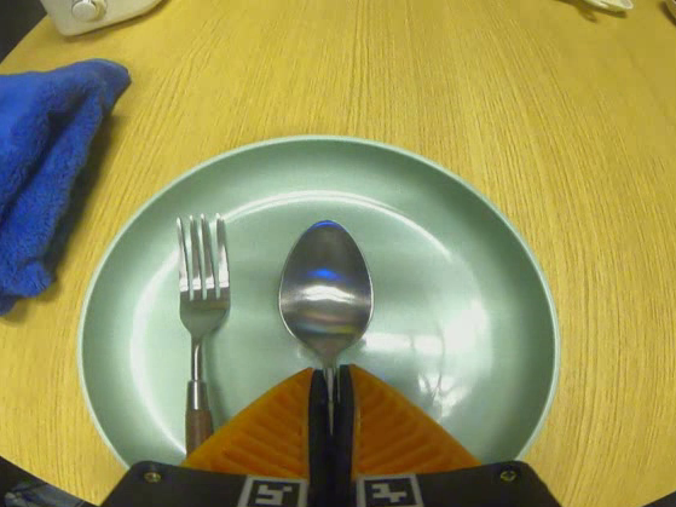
**Question:** Point to a spoon.
**Answer:** column 325, row 288

**Question:** At which pixel can you see the green plate, and how far away, in centimetres?
**Answer:** column 472, row 252, 17.5 centimeters

**Question:** Point to the fork.
**Answer:** column 202, row 300

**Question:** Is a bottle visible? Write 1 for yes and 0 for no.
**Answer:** 0

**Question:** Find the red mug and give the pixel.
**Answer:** not in this picture

